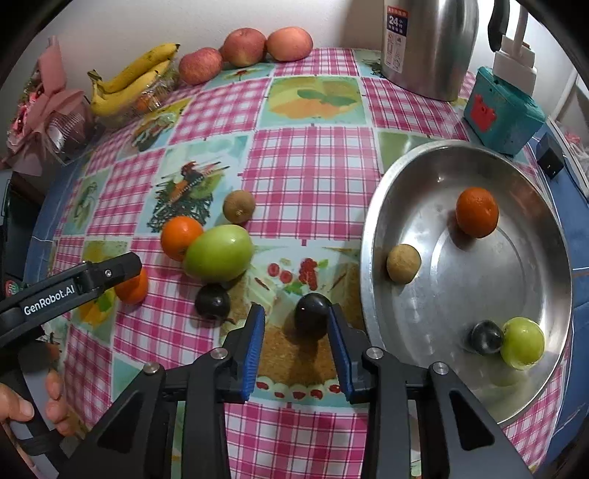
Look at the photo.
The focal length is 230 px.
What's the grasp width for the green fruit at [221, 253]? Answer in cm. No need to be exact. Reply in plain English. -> About 4 cm across.
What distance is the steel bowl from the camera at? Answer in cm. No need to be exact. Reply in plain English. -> I'd say 14 cm.
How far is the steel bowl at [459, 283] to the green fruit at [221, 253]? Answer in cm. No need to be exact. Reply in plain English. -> It comes to 18 cm.
